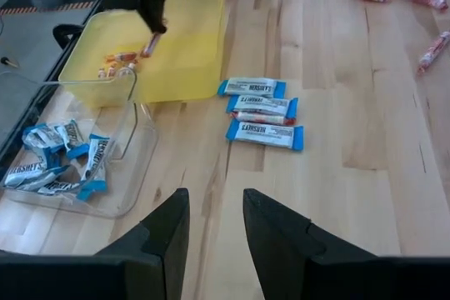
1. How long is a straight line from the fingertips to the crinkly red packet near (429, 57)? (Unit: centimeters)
40.4
